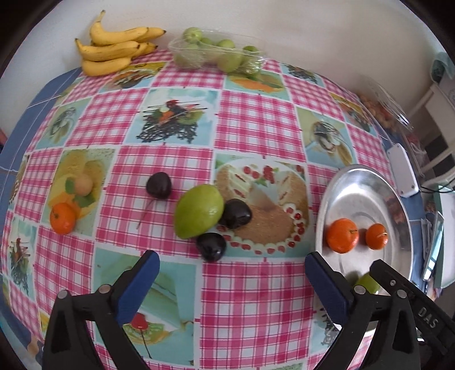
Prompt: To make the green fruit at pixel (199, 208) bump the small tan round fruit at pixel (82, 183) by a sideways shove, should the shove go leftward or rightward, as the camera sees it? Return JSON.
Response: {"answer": "leftward"}

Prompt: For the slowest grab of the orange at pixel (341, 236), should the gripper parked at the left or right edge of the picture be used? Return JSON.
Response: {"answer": "left"}

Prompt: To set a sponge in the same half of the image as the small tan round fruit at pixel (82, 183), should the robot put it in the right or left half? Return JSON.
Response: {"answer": "left"}

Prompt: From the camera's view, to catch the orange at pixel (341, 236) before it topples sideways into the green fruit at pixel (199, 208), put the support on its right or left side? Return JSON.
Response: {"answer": "left"}

